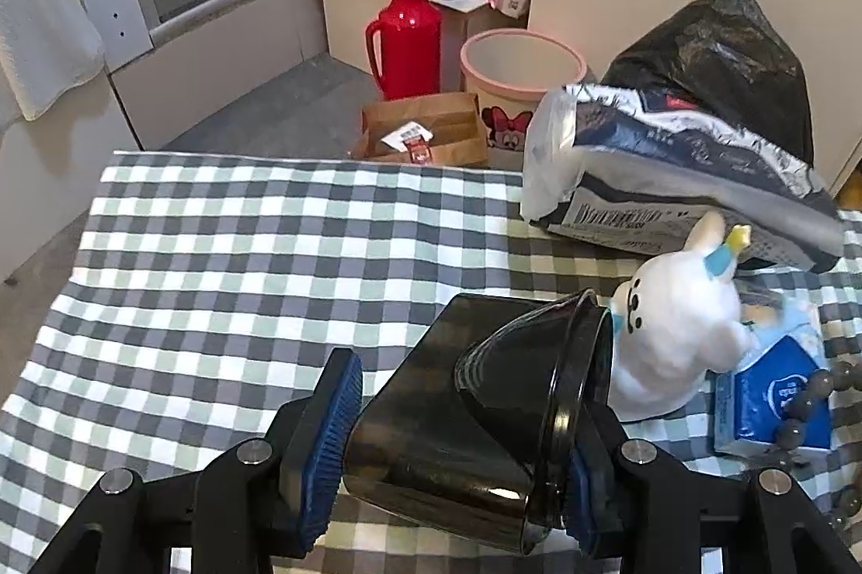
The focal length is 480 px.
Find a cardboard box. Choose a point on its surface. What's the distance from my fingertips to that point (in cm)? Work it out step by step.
Where the fingertips would meet: pixel (442, 366), depth ≈ 13.1 cm
Cardboard box: pixel (451, 116), depth ≈ 69.3 cm
Forward = object depth - fingertip depth = 69.3 - 13.1 = 56.2 cm
Right of the fingertips ≈ 1.3 cm
Down from the fingertips ≈ -21.9 cm
Straight-line distance = √(forward² + right² + down²) = √(56.2² + 1.3² + (-21.9)²) = 60.3 cm
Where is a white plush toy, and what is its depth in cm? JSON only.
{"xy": [676, 312], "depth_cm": 13.3}
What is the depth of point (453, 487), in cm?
8.4
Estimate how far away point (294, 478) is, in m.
0.070
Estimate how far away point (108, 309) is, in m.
0.176
